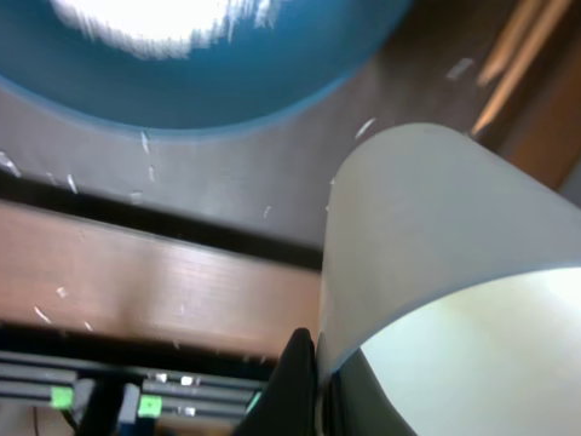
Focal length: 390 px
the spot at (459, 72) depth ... 20.6 centimeters.
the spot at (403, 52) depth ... 20.0 centimeters.
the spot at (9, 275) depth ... 26.4 centimeters.
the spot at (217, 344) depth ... 31.5 centimeters.
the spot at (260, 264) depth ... 27.2 centimeters.
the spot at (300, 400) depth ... 6.1 centimeters.
